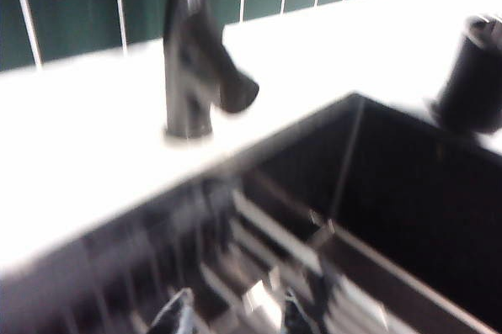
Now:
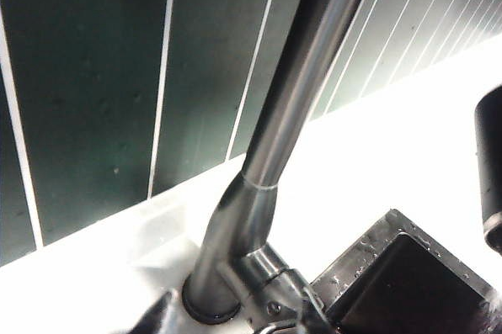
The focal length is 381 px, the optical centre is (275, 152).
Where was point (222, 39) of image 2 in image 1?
out of view
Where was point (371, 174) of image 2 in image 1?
[337, 72]
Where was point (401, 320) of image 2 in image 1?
[379, 186]
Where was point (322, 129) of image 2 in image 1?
[284, 37]
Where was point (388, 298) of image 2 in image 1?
[364, 168]
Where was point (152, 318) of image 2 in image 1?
on the gripper
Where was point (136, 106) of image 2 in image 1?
out of view
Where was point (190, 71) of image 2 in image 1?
out of view
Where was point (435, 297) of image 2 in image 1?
[399, 149]
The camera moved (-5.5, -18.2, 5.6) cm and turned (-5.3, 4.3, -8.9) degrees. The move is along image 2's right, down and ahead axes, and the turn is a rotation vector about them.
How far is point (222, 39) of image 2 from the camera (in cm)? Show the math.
Match in image 1: out of view, so can't triangulate
Depth ≈ 23.7 cm
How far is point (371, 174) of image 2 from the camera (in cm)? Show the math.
Match in image 1: (337, 72)
Lens distortion: small
Corrected for the turn = (337, 72) rotated by (5.3, -4.3, 8.9) degrees = (324, 44)
Parallax in y = 44 − 174 = -130 px
Pixels from centre = 44 − 152 = -108 px
Depth = (focal length × move down − pixels from centre × move ahead) / parallax = (381 × (-18.2) − (-108) × 5.6) / (-130) = (-6934.2 − (-604.8)) / (-130) = -6329.4 / (-130) = 48.7 cm
